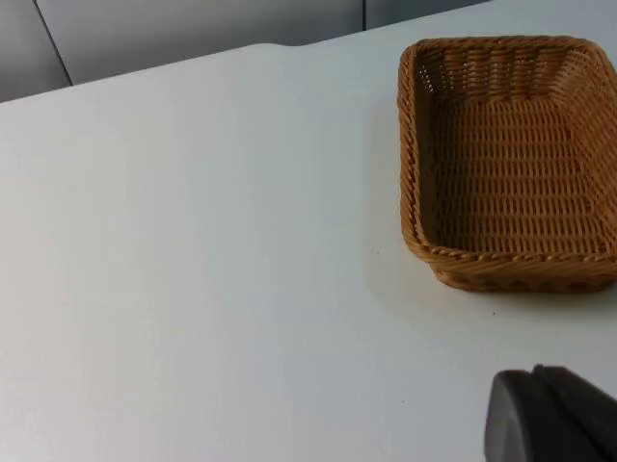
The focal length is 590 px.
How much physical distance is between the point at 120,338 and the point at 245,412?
12.8cm

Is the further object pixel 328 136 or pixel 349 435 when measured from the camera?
pixel 328 136

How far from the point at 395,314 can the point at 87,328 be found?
0.25m

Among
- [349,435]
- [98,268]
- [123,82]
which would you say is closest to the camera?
[349,435]

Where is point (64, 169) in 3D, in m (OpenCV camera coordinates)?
(-0.263, -0.076, 0.632)

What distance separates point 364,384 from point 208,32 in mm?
538

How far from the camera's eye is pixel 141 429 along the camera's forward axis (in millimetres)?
429

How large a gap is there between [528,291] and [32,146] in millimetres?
540

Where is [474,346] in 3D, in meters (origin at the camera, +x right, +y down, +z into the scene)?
(0.123, 0.080, 0.448)

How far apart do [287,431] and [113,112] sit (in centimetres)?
45.4

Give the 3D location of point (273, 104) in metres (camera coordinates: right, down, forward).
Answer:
(-0.045, -0.158, 0.680)

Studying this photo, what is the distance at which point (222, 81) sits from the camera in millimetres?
722

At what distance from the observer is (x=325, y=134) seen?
63.5 cm

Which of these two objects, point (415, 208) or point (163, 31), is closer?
point (415, 208)

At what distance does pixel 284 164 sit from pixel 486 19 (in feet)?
1.16

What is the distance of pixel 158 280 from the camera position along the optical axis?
1.705ft

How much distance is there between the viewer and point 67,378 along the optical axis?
46.3cm

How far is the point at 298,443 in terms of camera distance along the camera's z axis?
0.41 m

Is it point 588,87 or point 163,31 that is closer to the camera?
point 588,87

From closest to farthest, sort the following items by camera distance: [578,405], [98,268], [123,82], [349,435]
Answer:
[578,405] → [349,435] → [98,268] → [123,82]

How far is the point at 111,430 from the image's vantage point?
16.96 inches

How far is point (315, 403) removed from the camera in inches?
16.89

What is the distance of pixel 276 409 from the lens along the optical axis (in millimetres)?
429
